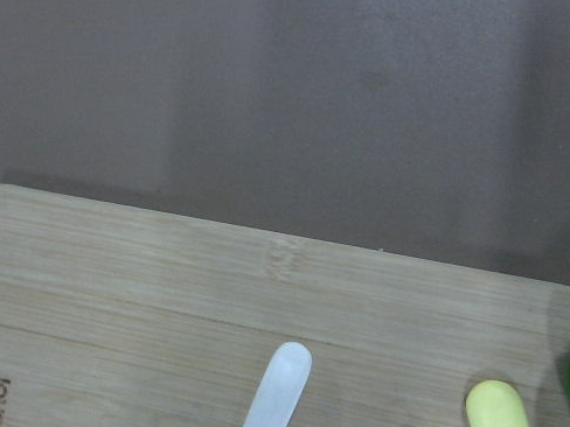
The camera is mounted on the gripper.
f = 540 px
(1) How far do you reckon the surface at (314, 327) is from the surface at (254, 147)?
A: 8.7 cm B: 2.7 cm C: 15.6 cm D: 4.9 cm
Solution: A
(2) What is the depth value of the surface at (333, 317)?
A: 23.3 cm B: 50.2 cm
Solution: A
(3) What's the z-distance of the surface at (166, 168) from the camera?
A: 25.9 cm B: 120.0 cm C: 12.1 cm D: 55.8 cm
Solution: A
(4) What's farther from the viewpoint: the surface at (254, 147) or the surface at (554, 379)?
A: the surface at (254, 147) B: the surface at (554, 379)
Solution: A
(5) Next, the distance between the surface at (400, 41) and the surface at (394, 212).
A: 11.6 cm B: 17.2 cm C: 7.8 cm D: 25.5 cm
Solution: C
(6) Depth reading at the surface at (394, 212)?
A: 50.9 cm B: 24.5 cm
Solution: B
